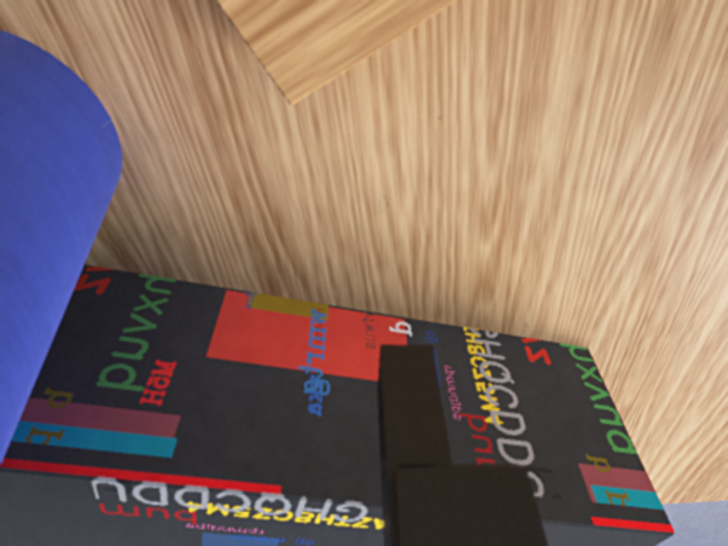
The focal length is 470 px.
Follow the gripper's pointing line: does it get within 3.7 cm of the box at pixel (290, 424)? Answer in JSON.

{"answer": false}

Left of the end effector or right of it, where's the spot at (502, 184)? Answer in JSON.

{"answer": "right"}

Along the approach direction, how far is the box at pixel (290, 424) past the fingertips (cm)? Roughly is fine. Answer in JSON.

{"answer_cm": 2}

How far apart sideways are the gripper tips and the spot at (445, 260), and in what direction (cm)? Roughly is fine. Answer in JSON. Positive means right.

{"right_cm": 7}

